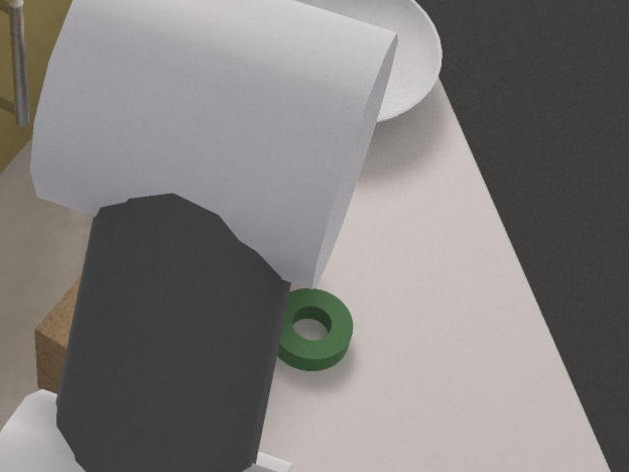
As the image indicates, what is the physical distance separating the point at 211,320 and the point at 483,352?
0.686 meters

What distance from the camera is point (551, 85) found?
2.563m

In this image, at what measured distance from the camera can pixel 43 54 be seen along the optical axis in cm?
118.1

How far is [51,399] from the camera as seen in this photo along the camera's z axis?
0.551 m

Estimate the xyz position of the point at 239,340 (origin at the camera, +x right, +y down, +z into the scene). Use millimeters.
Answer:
(-27, 38, 520)

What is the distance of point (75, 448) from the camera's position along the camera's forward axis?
0.520 meters

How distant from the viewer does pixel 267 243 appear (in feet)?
1.680

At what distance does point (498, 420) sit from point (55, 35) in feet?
1.570

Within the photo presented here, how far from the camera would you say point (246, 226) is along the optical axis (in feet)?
1.672

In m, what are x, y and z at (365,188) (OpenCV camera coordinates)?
(0.044, -0.042, 1.256)

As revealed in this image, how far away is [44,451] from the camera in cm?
52.0

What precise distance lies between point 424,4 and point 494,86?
0.219 m

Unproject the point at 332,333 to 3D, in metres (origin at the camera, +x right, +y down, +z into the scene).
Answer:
(0.014, 0.077, 1.143)

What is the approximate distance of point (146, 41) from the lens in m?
0.501

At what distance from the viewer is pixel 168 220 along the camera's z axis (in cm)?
50.9

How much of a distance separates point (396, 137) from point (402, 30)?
11.5 centimetres
